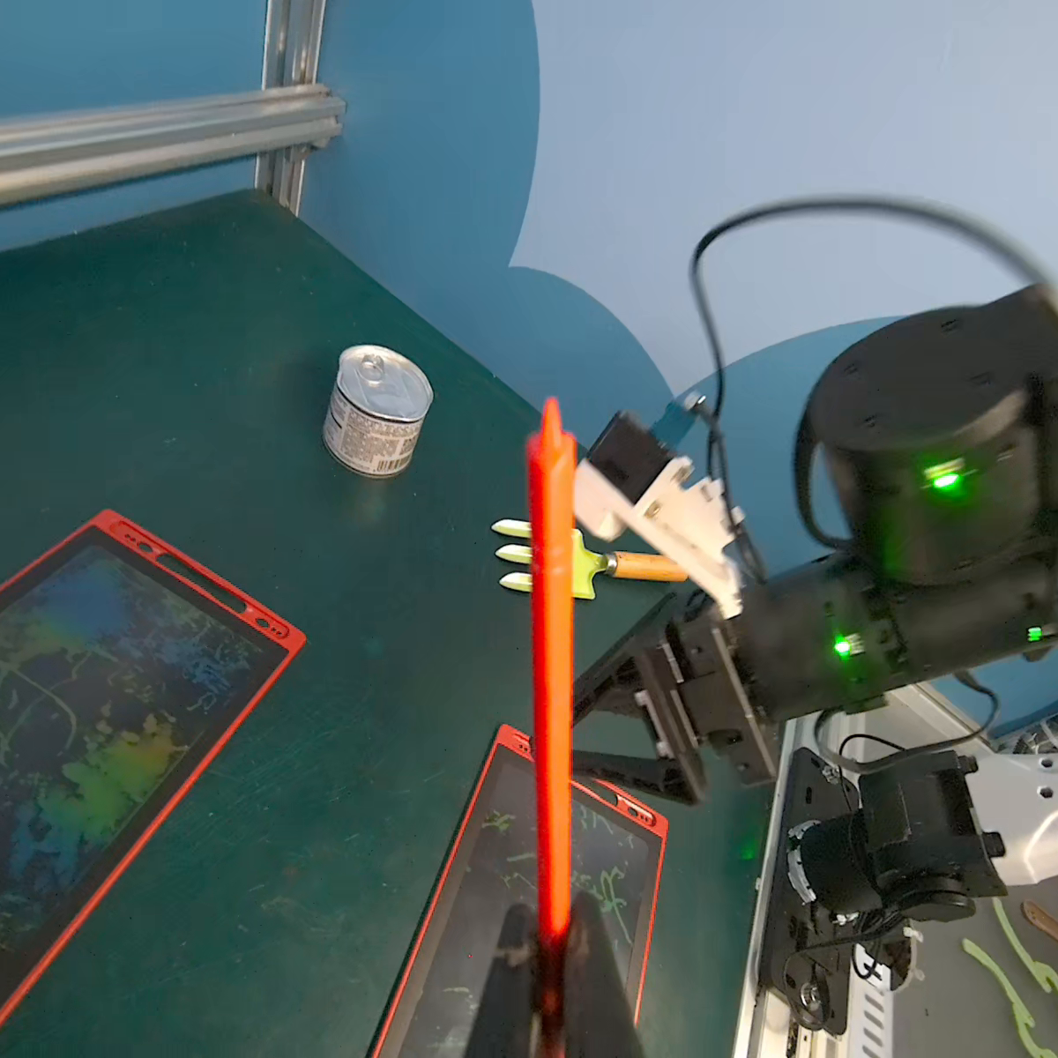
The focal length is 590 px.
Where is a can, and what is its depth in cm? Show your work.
Location: (383, 394)
Endpoints: (330, 400), (422, 423)
Apparent span = √((422 − 330)² + (423 − 400)²) = 95 px
Real span ≈ 6.7 cm
Depth = focal length × real span / apparent span = 590 × 6.7 / 95 = 41.6 cm
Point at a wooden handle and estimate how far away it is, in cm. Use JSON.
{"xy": [630, 570], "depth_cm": 54.1}
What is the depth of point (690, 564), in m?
0.24
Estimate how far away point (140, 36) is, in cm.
43.8
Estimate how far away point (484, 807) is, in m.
0.38
